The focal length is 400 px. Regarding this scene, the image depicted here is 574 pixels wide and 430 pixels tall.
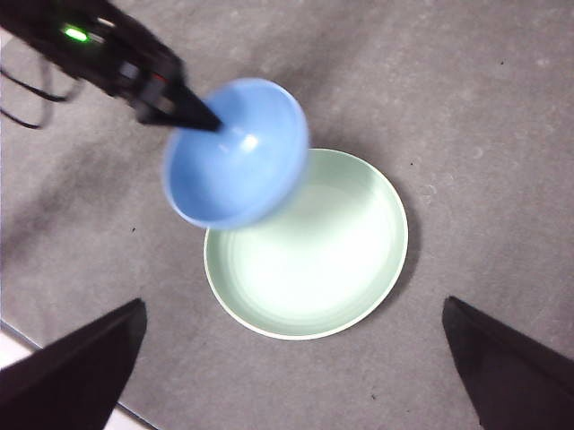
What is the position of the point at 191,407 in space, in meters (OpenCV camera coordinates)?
(-0.091, 0.173, 0.362)

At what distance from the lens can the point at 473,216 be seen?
1.266 ft

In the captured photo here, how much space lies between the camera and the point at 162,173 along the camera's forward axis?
49.5 cm

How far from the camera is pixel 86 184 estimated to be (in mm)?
516

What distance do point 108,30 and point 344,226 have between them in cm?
26.2

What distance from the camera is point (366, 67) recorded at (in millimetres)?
503

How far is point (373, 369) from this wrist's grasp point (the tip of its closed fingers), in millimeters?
252

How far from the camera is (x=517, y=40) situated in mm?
470

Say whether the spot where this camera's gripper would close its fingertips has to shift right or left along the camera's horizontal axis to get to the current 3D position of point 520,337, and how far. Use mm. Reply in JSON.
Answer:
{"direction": "right", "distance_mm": 52}

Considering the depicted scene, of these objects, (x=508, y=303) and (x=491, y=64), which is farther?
(x=491, y=64)

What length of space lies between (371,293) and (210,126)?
213 millimetres

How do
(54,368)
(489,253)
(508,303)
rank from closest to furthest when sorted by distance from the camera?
(54,368)
(508,303)
(489,253)

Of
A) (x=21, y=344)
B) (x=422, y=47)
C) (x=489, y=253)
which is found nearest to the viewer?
(x=489, y=253)

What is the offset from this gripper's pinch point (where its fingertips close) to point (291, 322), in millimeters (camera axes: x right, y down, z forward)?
(-3, 71, 251)

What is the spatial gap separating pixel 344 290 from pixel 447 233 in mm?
112

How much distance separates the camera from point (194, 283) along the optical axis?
418 mm

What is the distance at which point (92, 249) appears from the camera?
46.6cm

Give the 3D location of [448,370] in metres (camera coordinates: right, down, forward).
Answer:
(0.126, 0.128, 0.331)

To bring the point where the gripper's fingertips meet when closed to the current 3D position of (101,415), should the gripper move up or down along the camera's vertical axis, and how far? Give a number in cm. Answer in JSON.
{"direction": "down", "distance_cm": 2.0}

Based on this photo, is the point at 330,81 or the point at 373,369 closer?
the point at 373,369

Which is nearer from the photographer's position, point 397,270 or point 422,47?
point 397,270

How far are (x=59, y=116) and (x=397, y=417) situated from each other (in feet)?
1.920

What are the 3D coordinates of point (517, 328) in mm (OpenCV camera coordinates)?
(183, 94, 333)

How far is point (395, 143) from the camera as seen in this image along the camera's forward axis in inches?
17.42

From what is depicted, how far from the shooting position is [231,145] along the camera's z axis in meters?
0.399

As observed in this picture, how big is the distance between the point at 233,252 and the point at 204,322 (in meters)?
0.074

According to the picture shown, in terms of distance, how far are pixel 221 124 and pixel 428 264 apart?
23.6cm
